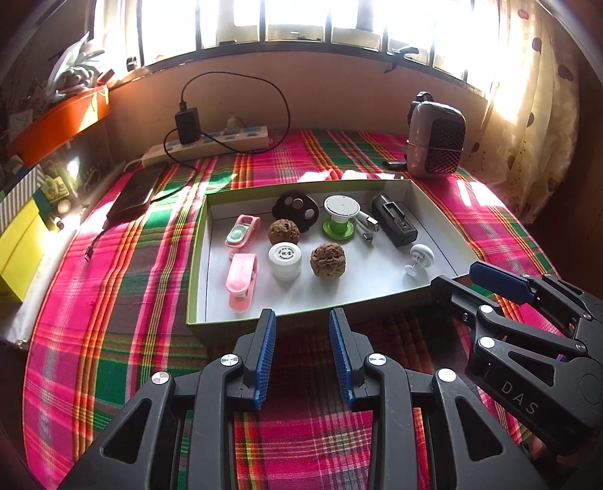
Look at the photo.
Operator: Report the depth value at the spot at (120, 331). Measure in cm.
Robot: Approximately 14.7 cm.
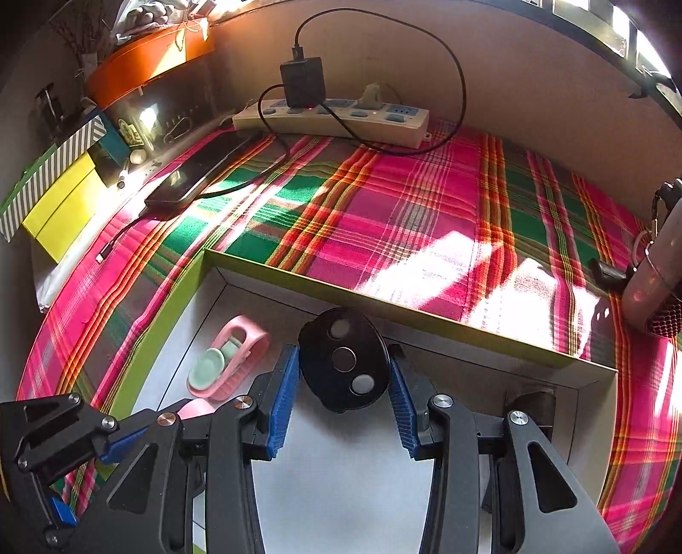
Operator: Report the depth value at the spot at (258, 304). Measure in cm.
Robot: Approximately 14.8 cm.
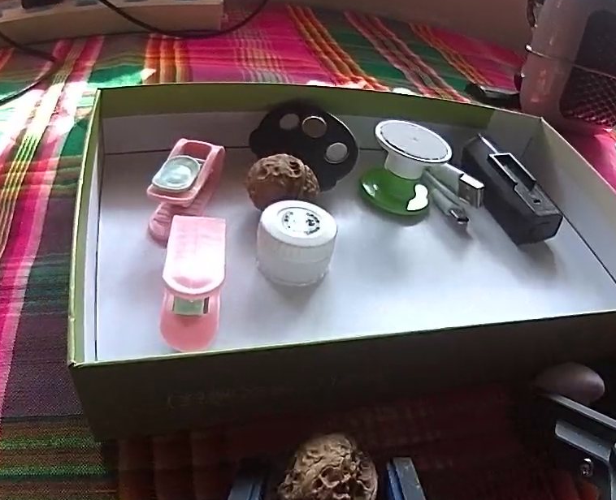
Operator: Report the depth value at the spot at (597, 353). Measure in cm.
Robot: Approximately 16.5 cm.
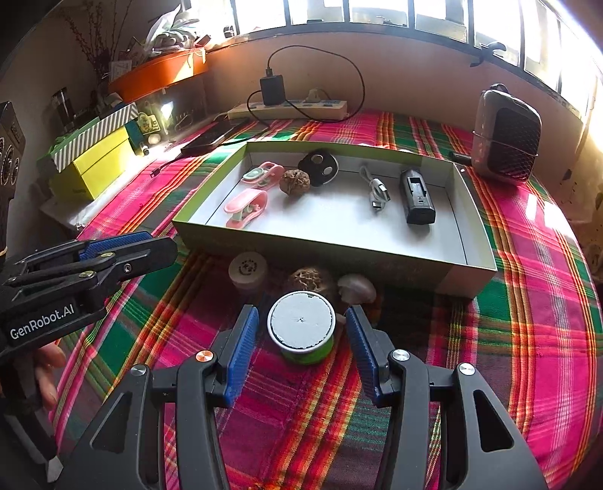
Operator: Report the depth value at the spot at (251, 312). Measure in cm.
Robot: Approximately 10.7 cm.
